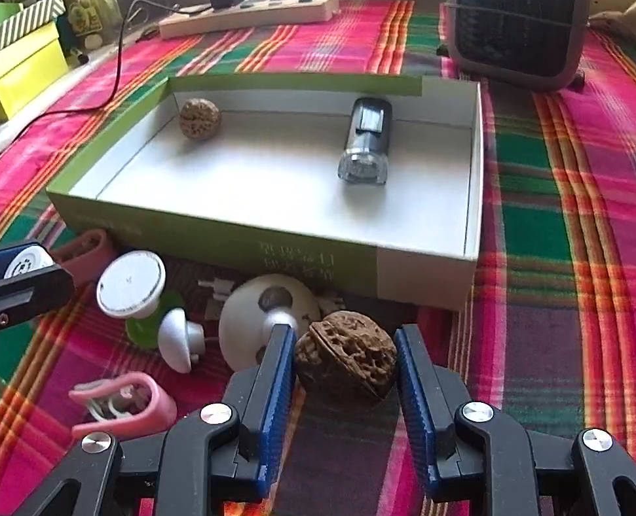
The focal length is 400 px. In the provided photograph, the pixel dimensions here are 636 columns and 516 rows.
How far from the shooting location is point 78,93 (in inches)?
15.90

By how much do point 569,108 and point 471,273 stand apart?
0.730 feet

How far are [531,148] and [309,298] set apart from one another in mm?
183

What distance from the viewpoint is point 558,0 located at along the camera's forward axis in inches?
8.31

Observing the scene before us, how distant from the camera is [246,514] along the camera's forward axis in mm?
123

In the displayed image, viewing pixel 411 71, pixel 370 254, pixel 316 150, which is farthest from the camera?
pixel 411 71

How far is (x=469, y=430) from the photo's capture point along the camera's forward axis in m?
0.074

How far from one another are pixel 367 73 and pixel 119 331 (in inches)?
8.42

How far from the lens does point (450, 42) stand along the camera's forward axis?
0.949 feet

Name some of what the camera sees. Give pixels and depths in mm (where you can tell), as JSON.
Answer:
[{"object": "brown walnut", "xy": [346, 364], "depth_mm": 104}, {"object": "green open box", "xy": [279, 248], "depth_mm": 170}, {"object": "heater", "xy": [515, 6], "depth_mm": 234}, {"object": "white knob", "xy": [177, 330], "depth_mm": 150}, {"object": "black flashlight", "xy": [367, 140], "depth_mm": 214}, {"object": "white panda-faced gadget", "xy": [272, 314]}]

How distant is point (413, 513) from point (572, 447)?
73 millimetres

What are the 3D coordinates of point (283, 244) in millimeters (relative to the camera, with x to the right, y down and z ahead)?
(-14, -6, 167)

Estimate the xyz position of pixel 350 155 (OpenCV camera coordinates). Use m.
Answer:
(0.017, -0.055, 0.211)

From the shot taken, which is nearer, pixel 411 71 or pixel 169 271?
pixel 169 271

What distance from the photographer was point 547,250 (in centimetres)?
17.8

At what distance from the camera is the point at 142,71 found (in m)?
0.409

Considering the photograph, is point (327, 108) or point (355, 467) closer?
point (355, 467)

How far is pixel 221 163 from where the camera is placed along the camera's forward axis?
0.831 feet
